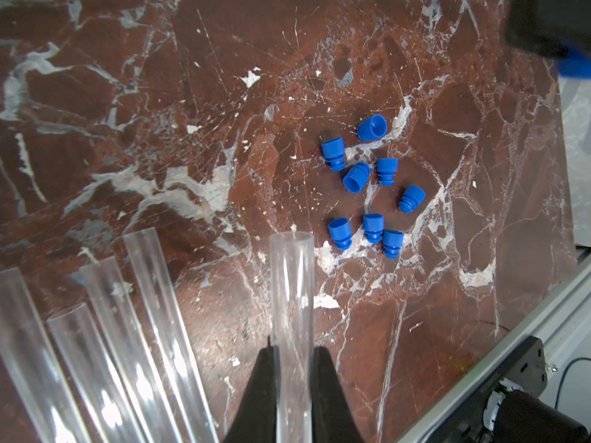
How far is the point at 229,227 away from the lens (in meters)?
0.161

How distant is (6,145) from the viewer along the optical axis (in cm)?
11.8

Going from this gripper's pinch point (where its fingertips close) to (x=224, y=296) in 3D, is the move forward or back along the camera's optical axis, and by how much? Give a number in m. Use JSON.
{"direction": "forward", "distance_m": 0.066}

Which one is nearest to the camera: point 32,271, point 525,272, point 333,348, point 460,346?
point 32,271

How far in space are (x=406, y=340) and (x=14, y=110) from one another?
1.000ft

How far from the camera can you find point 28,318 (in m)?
0.123

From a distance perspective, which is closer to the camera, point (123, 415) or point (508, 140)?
point (123, 415)

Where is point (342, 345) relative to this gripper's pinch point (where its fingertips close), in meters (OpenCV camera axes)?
(0.038, 0.044, 0.106)

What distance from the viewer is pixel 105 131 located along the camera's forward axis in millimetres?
133

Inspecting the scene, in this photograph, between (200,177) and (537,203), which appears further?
(537,203)

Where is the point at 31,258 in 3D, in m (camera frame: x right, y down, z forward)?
(-0.132, 0.017, 0.123)

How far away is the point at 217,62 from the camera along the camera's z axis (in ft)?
0.506

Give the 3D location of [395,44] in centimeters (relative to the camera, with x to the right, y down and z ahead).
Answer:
(8.5, -14.1, 21.1)

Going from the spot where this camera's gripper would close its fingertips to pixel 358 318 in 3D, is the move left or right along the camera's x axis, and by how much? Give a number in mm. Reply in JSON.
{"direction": "right", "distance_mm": 52}

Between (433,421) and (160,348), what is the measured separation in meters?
0.265

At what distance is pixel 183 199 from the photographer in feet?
0.490

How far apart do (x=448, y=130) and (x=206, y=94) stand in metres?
0.222

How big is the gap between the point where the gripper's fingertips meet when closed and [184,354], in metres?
0.094

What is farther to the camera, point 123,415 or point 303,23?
point 303,23

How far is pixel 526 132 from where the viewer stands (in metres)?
0.297

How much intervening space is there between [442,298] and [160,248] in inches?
10.01

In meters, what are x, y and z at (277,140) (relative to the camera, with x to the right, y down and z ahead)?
(-0.013, -0.053, 0.172)

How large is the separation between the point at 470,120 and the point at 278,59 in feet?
0.685

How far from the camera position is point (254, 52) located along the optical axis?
0.535 ft

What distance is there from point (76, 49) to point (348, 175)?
0.559 ft

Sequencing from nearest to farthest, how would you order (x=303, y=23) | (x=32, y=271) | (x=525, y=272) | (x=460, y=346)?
(x=32, y=271), (x=303, y=23), (x=460, y=346), (x=525, y=272)

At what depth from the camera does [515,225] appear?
11.66 inches
